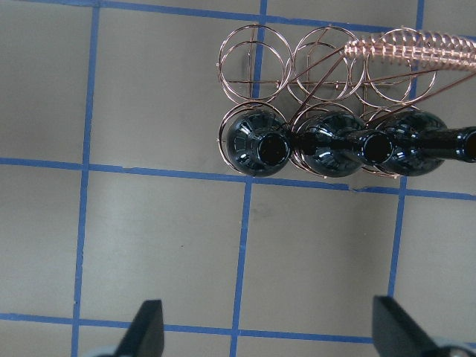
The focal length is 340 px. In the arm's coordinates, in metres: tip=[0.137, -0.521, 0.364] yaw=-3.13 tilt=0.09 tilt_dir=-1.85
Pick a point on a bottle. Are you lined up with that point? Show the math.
Bottle: pixel (335, 143)
Where the gripper would land: (242, 215)
Offset right in the picture ~ 0.085 m
Offset up in the picture ~ 0.090 m
Picture right, in the arm's axes = (cos(yaw), sin(yaw)) = (cos(-3.13), sin(-3.13)) = (-1.000, -0.012)
Picture up, in the arm's axes = (-sin(yaw), cos(yaw)) = (0.012, -1.000)
Move = offset right * picture right + offset up * picture up = 0.085 * (-1.000, -0.012) + 0.090 * (0.012, -1.000) = (-0.084, -0.091) m
Target = tip + move = (0.137, -0.521) + (-0.084, -0.091) = (0.053, -0.612) m
Distance to move = sqrt((-0.084)**2 + (-0.091)**2) = 0.124 m
Lined up (within 0.02 m)? 0.124 >= 0.02, so no
